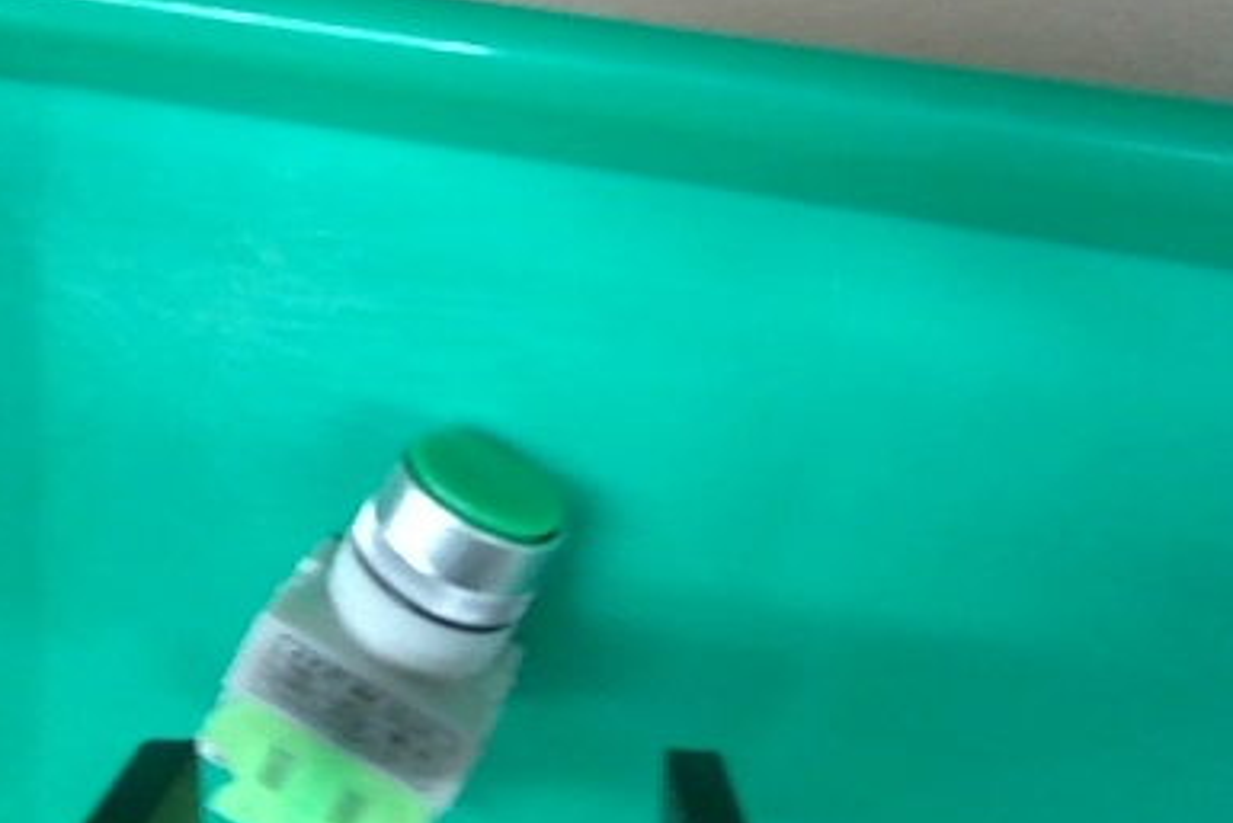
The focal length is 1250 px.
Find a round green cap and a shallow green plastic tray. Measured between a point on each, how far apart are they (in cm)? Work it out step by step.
Round green cap: at (485, 481), depth ≈ 18.0 cm
Shallow green plastic tray: at (1032, 443), depth ≈ 17.5 cm
Offset across the image ≈ 7.8 cm
Depth offset = 18.0 − 17.5 = 0.5 cm
Total distance = √(offset across the image² + depth offset²) = √(7.8² + 0.5²) = 7.8 cm
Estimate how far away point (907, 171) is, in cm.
15.5
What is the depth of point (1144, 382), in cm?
17.0
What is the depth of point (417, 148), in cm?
18.0
